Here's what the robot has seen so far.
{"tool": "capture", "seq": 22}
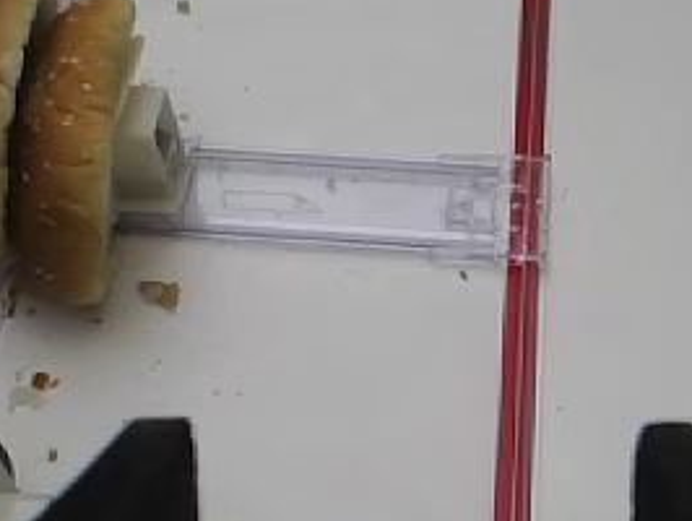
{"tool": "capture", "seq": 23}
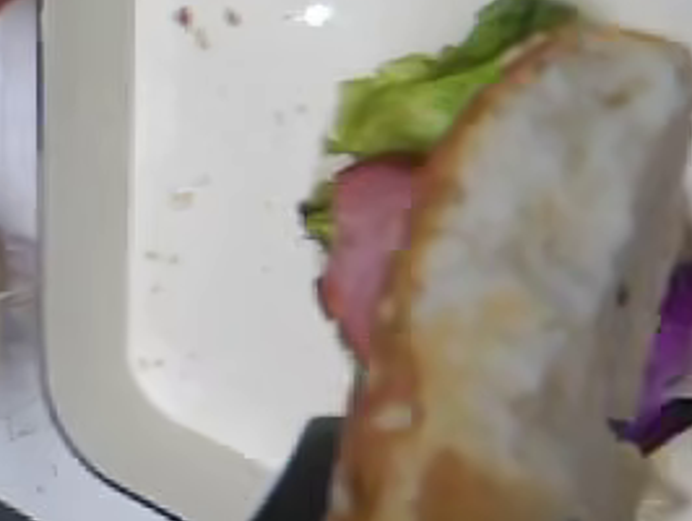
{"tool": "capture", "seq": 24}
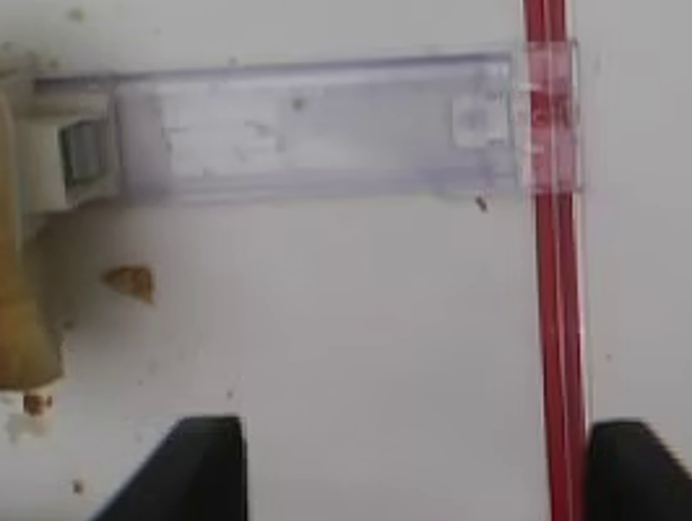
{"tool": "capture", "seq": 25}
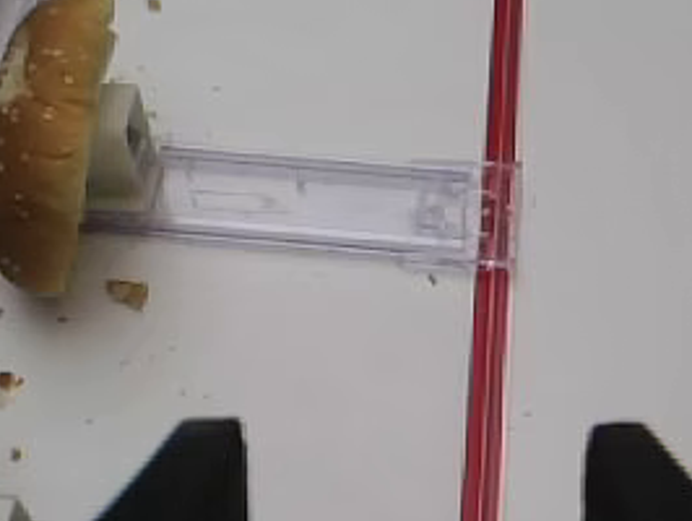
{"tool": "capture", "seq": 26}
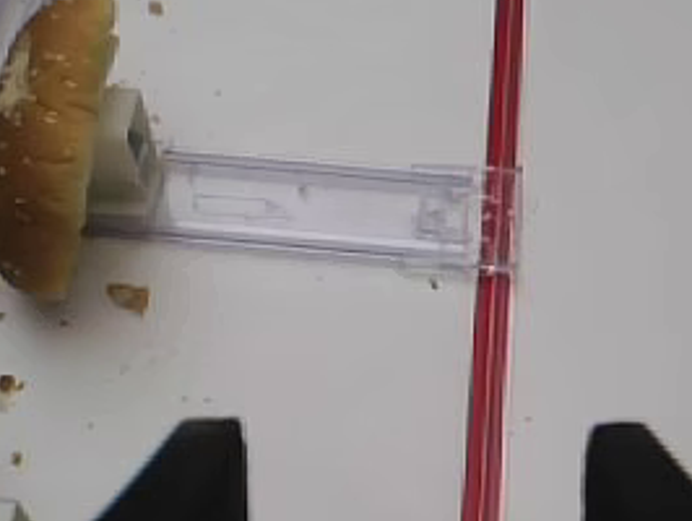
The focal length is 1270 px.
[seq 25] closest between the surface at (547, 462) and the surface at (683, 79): The surface at (547, 462)
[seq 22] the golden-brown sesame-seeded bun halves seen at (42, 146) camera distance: 339 millimeters
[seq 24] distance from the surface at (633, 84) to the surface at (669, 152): 20 millimeters
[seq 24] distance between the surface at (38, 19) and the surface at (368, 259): 103 millimeters
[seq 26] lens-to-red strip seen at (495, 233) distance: 404 millimeters
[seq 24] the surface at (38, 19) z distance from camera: 320 millimeters
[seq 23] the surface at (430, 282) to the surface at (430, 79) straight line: 164 millimeters
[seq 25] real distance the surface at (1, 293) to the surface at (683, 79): 238 millimeters
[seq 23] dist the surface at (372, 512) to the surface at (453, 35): 208 millimeters
